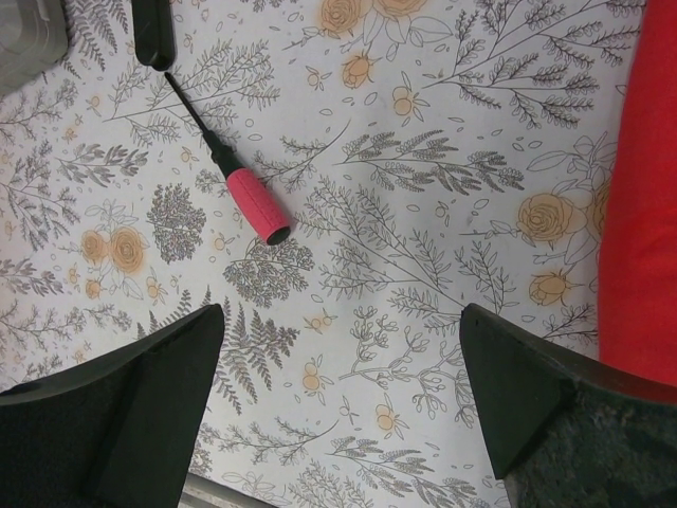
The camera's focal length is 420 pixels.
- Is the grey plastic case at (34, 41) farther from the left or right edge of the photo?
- right
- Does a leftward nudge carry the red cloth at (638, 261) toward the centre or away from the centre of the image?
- toward the centre
